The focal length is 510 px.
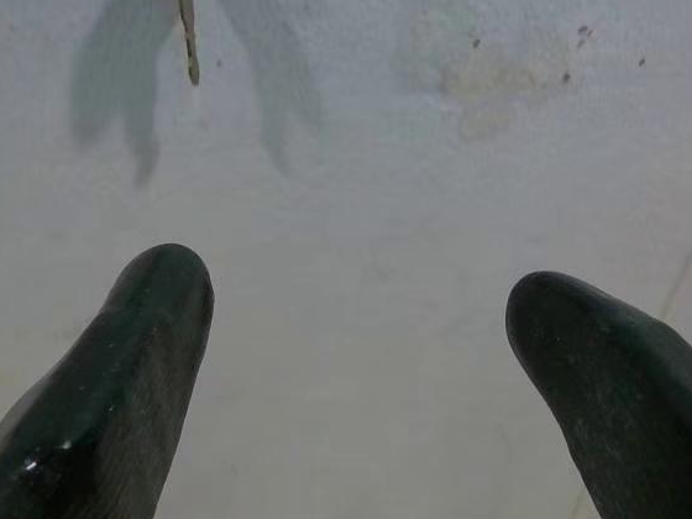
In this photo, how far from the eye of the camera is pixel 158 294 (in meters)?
0.080

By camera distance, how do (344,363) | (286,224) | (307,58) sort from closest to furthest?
(307,58) → (286,224) → (344,363)

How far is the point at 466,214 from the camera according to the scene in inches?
14.16

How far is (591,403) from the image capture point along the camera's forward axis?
79 millimetres

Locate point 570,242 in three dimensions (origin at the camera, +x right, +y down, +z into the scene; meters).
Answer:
(0.179, -0.013, 0.405)

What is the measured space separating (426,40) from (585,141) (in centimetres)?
14.8

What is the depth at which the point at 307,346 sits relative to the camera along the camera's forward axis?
377 mm

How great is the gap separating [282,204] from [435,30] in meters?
0.134

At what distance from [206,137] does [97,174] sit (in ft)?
0.205

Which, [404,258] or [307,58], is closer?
[307,58]

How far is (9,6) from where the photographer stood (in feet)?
0.729

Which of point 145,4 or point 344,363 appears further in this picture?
point 344,363

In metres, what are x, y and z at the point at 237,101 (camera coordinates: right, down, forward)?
(-0.059, -0.086, 0.273)

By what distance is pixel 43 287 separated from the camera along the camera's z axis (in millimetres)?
291

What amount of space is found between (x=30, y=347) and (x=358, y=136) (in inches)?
9.60

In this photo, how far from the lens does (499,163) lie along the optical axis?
1.136 ft

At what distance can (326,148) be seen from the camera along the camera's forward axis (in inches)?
11.93

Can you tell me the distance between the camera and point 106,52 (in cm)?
24.3

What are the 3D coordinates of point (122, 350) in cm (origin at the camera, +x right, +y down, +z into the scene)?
(-3.0, 1.2, 6.7)

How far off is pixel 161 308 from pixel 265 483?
0.411m

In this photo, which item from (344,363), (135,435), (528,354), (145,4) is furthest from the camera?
(344,363)

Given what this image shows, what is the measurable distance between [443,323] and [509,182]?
12.3 centimetres

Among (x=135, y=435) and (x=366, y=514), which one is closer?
(x=135, y=435)
